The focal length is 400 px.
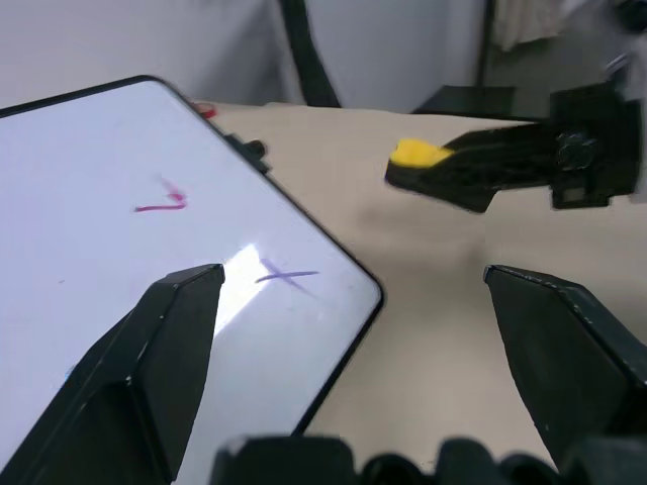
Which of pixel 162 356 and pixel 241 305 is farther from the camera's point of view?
pixel 241 305

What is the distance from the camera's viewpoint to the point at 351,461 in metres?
0.049

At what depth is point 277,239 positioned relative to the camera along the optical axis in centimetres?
22.3

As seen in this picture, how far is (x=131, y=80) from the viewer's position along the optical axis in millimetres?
231

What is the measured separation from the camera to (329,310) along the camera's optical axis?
0.217 m

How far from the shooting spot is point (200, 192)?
0.214 m

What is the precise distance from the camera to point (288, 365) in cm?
18.9

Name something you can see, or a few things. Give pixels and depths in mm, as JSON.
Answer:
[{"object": "cross", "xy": [285, 276], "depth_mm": 213}]

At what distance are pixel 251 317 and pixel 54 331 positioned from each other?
3.16 inches

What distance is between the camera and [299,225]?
0.236m

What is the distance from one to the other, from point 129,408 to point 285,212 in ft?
0.593

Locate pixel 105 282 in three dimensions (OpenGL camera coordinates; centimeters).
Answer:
(-9.2, -1.6, -16.6)

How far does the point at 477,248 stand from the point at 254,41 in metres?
0.726

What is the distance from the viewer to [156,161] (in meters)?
0.210

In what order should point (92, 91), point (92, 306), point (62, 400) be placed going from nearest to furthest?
point (62, 400) → point (92, 306) → point (92, 91)

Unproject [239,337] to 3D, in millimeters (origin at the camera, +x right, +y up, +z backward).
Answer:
(-39, -44, -183)

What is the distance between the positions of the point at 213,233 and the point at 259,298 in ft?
0.135
